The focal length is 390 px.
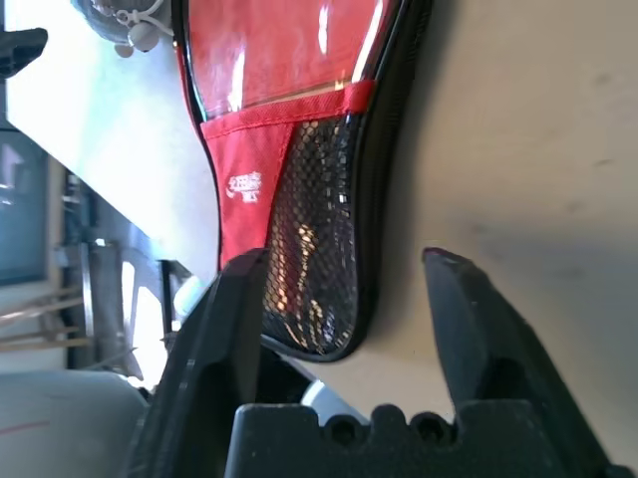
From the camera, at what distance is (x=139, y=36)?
270 millimetres

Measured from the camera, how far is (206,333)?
0.088 metres

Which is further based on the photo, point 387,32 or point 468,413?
point 387,32

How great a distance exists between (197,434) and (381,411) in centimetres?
3.5

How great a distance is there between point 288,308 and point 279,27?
14.2 centimetres

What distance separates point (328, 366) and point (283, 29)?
0.173m

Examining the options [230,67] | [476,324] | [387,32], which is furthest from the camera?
[230,67]

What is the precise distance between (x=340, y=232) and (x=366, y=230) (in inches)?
0.47

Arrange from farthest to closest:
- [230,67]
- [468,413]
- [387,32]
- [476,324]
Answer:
[230,67] > [387,32] > [476,324] > [468,413]

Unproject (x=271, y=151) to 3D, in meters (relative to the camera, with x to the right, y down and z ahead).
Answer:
(-0.021, -0.044, 0.199)

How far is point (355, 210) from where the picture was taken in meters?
0.169

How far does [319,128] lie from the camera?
178mm

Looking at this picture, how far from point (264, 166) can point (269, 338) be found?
0.092 metres

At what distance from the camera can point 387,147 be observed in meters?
0.169

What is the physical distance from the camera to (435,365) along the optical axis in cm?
16.4

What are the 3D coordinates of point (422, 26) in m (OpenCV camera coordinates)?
(0.044, -0.086, 0.156)

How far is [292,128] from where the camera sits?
18.8cm

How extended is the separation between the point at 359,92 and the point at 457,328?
4.12 inches

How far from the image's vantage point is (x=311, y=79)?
180 millimetres

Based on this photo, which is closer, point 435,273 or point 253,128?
point 435,273

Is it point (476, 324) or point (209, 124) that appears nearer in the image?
point (476, 324)

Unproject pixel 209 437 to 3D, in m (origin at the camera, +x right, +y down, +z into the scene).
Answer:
(-0.021, 0.039, 0.077)

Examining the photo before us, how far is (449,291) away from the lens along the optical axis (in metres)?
0.110
